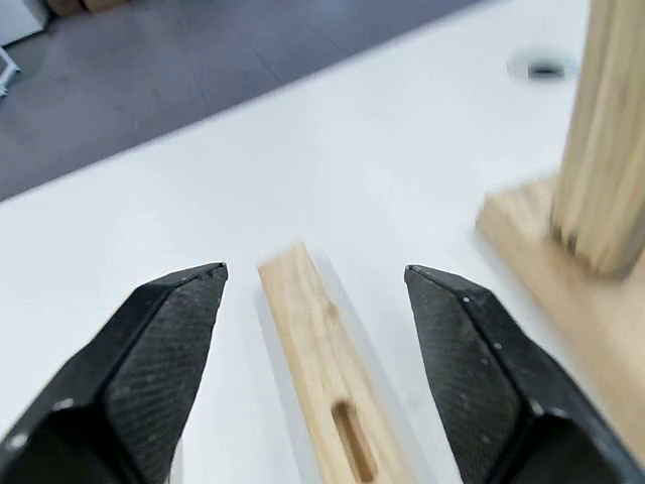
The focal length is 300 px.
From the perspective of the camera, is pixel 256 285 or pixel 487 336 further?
pixel 256 285

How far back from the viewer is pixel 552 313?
15.1cm

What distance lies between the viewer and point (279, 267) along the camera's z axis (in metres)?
0.20

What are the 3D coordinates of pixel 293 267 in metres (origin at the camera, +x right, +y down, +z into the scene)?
(-0.019, 0.006, 0.197)

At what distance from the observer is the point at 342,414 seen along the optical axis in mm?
146

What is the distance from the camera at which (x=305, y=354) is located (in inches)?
6.38

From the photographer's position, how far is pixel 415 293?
0.09 m

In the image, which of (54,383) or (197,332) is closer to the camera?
(54,383)

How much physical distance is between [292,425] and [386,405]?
0.05 m

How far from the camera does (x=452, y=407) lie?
0.07 meters

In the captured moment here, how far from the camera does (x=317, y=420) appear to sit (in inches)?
5.63

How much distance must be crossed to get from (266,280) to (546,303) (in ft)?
0.51

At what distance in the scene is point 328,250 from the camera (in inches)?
8.95

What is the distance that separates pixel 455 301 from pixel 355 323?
0.413ft

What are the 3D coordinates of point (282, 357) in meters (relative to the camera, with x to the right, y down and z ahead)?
(-0.024, 0.060, 0.184)

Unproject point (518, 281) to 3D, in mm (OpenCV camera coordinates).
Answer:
(120, 15, 187)

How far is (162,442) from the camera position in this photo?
0.204 feet

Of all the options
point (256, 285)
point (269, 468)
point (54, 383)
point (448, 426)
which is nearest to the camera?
point (54, 383)

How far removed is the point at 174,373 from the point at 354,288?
147 mm

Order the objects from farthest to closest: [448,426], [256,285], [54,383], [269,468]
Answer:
[256,285] → [269,468] → [448,426] → [54,383]

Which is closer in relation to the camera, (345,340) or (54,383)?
(54,383)

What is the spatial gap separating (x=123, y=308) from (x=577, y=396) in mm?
89
